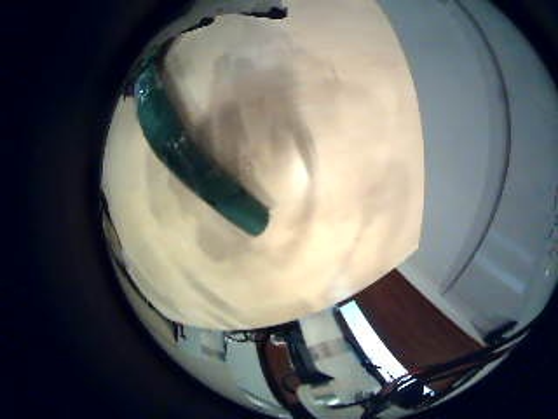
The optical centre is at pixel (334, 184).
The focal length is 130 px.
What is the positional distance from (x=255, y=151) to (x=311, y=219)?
0.099 meters

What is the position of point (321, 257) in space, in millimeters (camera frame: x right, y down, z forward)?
(-19, 110, 181)

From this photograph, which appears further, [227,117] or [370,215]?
[370,215]

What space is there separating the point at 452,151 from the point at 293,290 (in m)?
0.771

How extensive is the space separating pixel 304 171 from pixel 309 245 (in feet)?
0.330

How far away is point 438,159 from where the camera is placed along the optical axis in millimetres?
559

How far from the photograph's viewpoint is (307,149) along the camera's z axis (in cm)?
13.2

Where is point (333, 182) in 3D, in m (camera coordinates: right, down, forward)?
(-0.001, -0.003, 0.155)

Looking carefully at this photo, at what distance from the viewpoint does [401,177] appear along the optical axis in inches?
7.81

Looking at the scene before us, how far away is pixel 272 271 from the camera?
15.7 cm

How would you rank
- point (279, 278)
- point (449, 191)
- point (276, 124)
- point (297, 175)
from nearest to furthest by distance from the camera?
point (276, 124) → point (297, 175) → point (279, 278) → point (449, 191)

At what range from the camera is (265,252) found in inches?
5.74

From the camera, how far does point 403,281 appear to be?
1.081m

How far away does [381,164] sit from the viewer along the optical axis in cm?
17.5

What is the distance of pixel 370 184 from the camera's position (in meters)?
0.176

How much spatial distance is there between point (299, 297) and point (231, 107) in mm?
307

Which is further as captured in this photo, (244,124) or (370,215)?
(370,215)

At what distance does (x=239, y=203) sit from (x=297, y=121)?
0.310 feet

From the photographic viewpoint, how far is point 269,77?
0.315 ft

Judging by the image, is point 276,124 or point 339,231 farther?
point 339,231

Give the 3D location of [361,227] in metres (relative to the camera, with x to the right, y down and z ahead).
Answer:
(0.042, 0.067, 0.194)

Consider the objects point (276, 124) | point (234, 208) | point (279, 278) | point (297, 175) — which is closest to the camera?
point (234, 208)

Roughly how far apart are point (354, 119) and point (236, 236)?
0.198 metres
